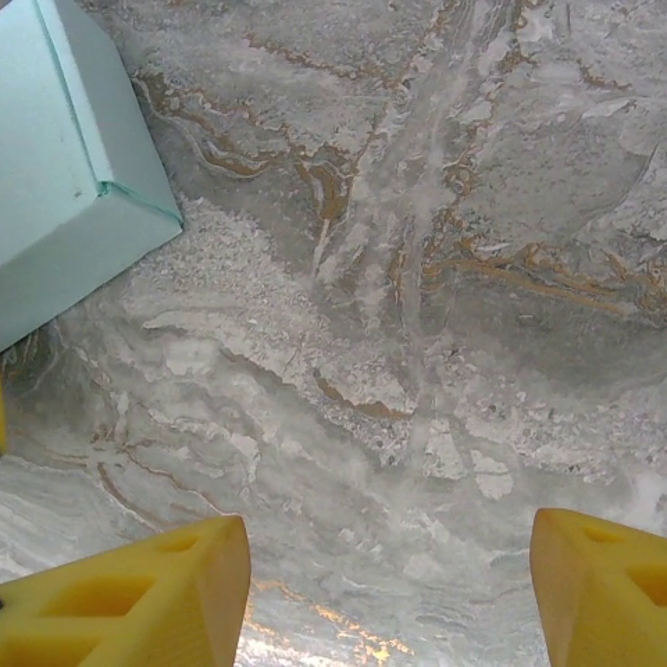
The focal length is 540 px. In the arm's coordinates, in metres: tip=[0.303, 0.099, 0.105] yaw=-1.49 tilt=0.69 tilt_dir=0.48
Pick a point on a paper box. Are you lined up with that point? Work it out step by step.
Paper box: pixel (56, 195)
Going straight down, the gripper lands at: (473, 487)
Offset right in the picture ~ -0.136 m
Offset up in the picture ~ 0.104 m
Picture right, in the arm's axes = (cos(yaw), sin(yaw)) = (cos(-1.49), sin(-1.49)) = (0.081, -0.997)
Picture up, in the arm's axes = (-sin(yaw), cos(yaw)) = (0.997, 0.081)
Move = offset right * picture right + offset up * picture up = -0.136 * (0.081, -0.997) + 0.104 * (0.997, 0.081) = (0.093, 0.144) m
Goal = tip + move = (0.303, 0.099) + (0.093, 0.144) = (0.396, 0.243) m
Length of the move = sqrt(0.093**2 + 0.144**2) = 0.171 m
Lined up (within 0.02 m)? 0.171 >= 0.02, so no
